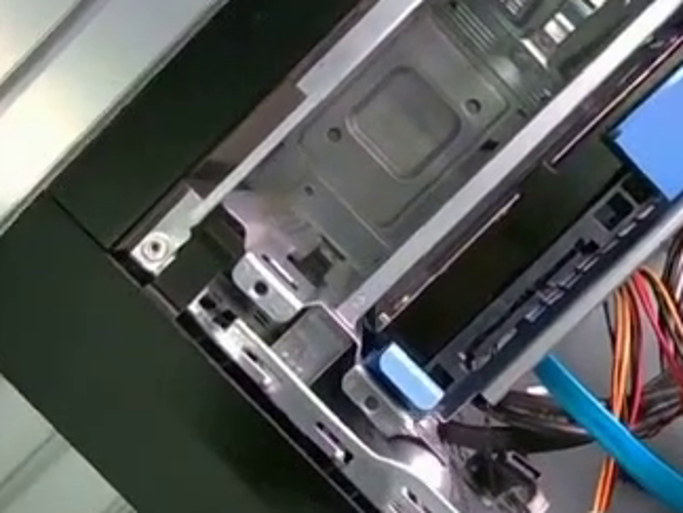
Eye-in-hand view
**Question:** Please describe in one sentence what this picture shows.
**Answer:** The picture shows a close view of the inside of what appears to be an open desktop computer case, with a metal frame, drive bays and several coloured wires and cables.

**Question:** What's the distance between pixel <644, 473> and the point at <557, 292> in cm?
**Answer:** Roughly 6.5 centimetres.

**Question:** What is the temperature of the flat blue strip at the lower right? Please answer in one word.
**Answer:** Unknown

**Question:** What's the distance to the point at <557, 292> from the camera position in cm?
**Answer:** That's 19.3 centimetres.

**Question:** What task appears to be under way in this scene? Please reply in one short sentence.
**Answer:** Someone appears to be servicing or inspecting the inside of a computer.

